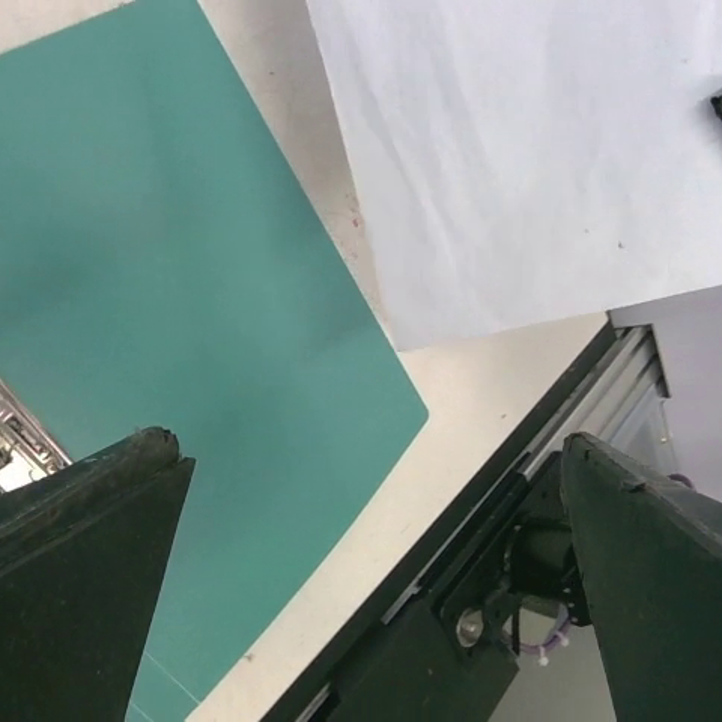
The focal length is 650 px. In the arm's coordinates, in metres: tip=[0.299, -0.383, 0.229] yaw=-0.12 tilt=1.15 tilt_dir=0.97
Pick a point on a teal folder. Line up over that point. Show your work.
Teal folder: pixel (50, 221)
Going straight down, the gripper lands at: (55, 422)
Offset right in the picture ≈ -0.006 m
Offset up in the picture ≈ 0.091 m
Picture right, in the arm's axes = (cos(yaw), sin(yaw)) = (cos(-0.12), sin(-0.12)) = (0.993, -0.120)
Picture up, in the arm's axes = (-sin(yaw), cos(yaw)) = (0.120, 0.993)
Move = offset right × picture right + offset up × picture up = -0.006 × (0.993, -0.120) + 0.091 × (0.120, 0.993) = (0.005, 0.091) m
Goal = tip + move = (0.299, -0.383) + (0.005, 0.091) = (0.304, -0.292) m
Length of the move = √(0.005² + 0.091²) = 0.091 m
Lined up to begin with (within 0.02 m)? 0.091 ≥ 0.02, so no
